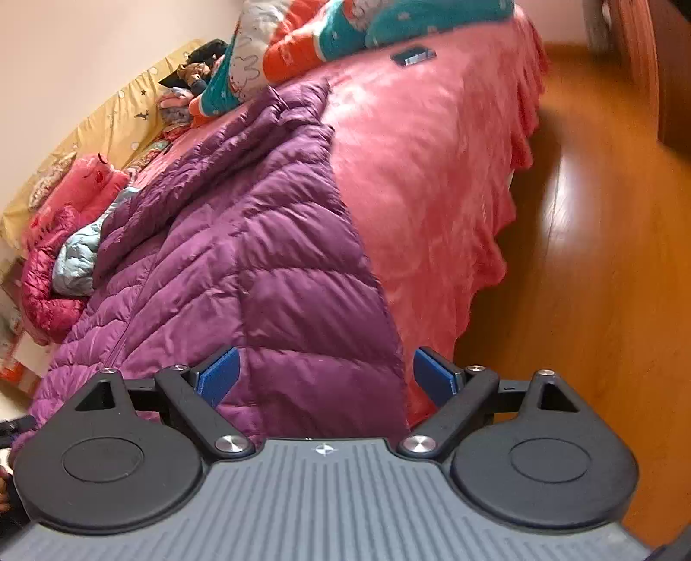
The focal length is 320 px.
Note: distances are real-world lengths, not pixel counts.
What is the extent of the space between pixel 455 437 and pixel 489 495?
2.3 cm

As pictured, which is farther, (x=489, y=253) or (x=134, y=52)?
(x=134, y=52)

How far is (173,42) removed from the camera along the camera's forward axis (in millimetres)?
1395

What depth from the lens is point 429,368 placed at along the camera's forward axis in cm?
11.8

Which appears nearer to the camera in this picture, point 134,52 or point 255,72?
point 255,72

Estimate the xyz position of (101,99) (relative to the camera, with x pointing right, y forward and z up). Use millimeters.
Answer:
(-1427, 1222, 1122)

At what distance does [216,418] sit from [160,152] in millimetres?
1789

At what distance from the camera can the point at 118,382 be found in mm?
75

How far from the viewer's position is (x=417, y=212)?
31.2 centimetres

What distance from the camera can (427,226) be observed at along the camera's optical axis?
33.1 cm

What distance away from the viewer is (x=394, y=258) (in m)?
0.288

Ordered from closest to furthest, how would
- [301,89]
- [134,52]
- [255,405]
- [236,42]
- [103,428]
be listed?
1. [103,428]
2. [255,405]
3. [301,89]
4. [236,42]
5. [134,52]

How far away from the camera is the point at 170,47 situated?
1.397 meters

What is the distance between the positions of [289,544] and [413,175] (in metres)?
0.324

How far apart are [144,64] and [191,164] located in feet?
6.003

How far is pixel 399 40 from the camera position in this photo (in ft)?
1.969

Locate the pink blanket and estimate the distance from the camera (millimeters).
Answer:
(432, 172), 326 millimeters

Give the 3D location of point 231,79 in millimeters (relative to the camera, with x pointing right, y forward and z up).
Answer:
(-406, 917, 752)
